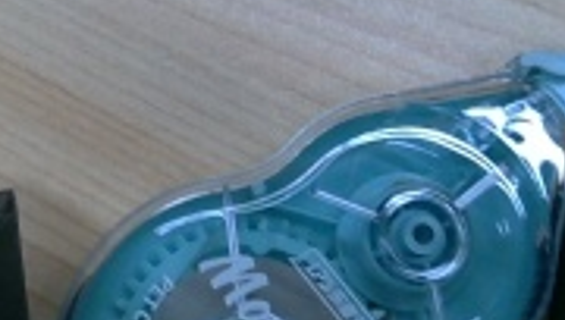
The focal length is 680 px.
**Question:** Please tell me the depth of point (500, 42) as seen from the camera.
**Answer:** 0.112 m.

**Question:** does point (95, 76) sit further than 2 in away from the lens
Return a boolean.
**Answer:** True

